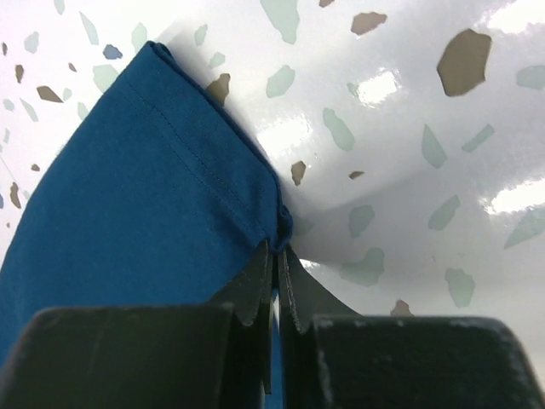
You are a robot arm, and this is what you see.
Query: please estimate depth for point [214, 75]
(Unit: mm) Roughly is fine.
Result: Its depth is about 137 millimeters.
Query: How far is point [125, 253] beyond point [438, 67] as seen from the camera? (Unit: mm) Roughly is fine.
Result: 73 millimeters, approximately.
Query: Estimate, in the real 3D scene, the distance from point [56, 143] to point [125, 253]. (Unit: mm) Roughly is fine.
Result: That's roughly 76 millimeters.
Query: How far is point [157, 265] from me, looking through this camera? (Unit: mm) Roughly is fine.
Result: Approximately 173 millimeters.
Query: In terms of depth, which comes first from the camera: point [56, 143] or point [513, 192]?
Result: Point [513, 192] is nearer the lens.
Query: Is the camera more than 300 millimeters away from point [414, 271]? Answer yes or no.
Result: No.
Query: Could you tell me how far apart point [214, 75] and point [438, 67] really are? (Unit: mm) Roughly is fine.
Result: The distance is about 84 millimeters.
